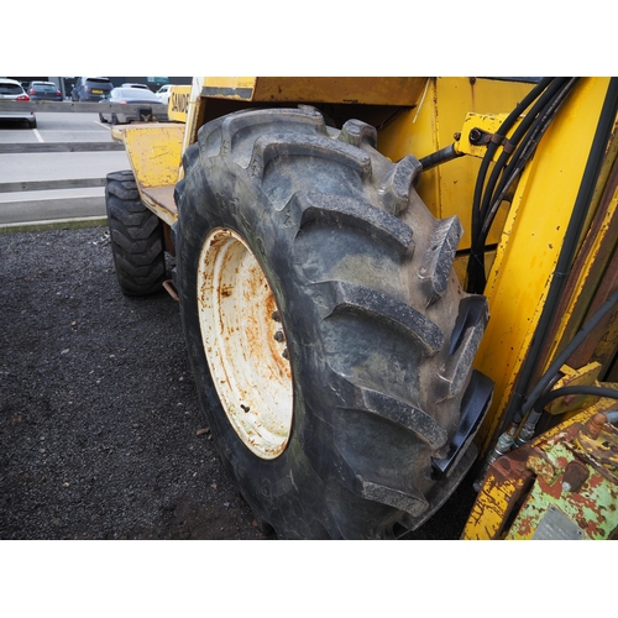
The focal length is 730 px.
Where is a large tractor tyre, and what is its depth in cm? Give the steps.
Pixel: (326, 324)
Edge pixels: (263, 113), (386, 535)
Size in pixels = √((386 - 263)² + (535 - 113)²) = 440 px
True size ≈ 127.5 cm
Depth = focal length · true size / size in pixels = 730 · 127.5 / 440 = 211.5 cm
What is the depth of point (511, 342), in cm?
226.1
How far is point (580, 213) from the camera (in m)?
2.037
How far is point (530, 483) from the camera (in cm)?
207.4
